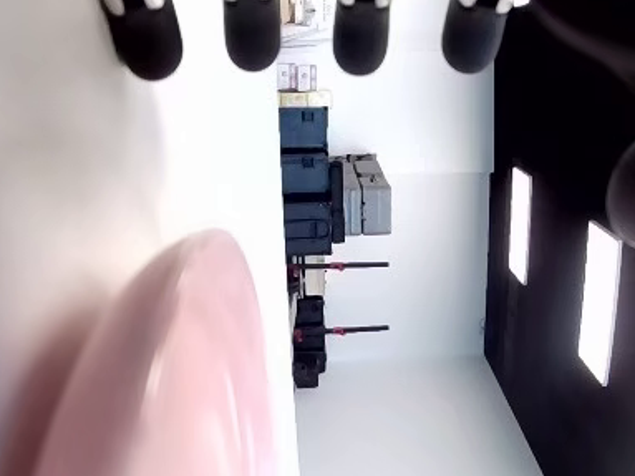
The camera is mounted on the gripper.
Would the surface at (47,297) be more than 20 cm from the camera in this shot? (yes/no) no
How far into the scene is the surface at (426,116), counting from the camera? 385 cm
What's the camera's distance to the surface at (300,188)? 361 cm
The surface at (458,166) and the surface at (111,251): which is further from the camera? the surface at (458,166)
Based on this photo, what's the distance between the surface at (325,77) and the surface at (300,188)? 67 cm
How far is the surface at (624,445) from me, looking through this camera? 271 cm
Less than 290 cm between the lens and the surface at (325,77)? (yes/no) no
